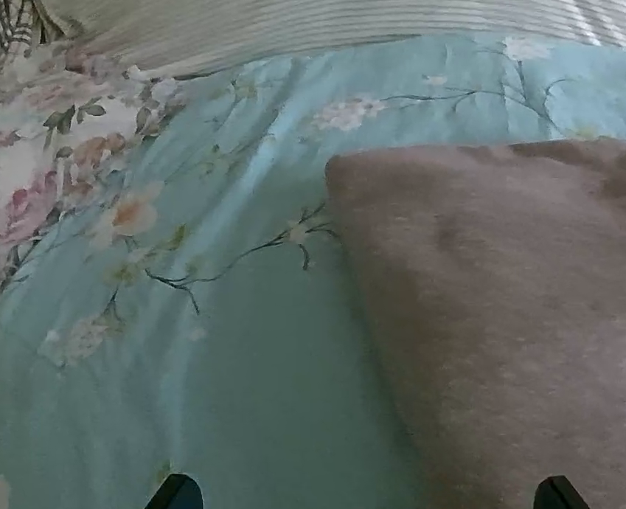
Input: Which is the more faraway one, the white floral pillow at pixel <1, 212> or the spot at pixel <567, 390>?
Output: The white floral pillow
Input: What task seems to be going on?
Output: Handling fabric items, perhaps tidying bedding
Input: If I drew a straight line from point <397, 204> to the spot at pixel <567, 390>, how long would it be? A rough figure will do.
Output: 6 inches
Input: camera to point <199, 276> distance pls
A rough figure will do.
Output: 13 inches
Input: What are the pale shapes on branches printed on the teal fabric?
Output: Flowers
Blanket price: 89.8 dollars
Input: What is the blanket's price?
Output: The blanket costs 89.8 dollars.
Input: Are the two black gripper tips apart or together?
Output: Apart, so open
